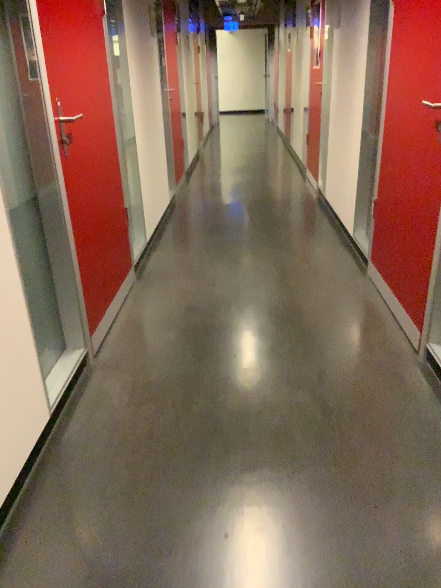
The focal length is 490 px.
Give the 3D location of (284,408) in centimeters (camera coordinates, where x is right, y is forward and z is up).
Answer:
(26, 192, -47)

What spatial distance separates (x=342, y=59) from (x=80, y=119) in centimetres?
239

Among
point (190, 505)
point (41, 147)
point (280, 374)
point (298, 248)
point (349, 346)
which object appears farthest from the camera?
point (298, 248)

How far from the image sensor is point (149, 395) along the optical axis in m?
2.04

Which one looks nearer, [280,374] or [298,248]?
[280,374]

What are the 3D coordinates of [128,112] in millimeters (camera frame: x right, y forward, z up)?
(-590, 3195, 1137)

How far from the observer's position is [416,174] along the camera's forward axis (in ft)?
7.21

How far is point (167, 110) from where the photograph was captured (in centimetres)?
460

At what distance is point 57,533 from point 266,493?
0.63 m

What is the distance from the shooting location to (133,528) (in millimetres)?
1438

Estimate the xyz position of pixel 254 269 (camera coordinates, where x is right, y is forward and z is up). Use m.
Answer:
(0.24, 3.28, 0.13)

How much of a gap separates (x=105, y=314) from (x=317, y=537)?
62.5 inches

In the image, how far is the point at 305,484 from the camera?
1563 millimetres

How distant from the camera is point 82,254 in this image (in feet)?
7.19

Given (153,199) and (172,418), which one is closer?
(172,418)

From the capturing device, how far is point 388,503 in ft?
4.88

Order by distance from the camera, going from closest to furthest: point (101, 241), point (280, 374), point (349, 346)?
point (280, 374)
point (349, 346)
point (101, 241)

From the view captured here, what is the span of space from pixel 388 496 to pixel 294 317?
122 centimetres

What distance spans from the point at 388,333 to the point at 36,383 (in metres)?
1.65

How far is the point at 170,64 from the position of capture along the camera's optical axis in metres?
4.58

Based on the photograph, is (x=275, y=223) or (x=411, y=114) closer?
(x=411, y=114)

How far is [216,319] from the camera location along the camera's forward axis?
2.63 metres

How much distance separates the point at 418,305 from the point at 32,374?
65.2 inches
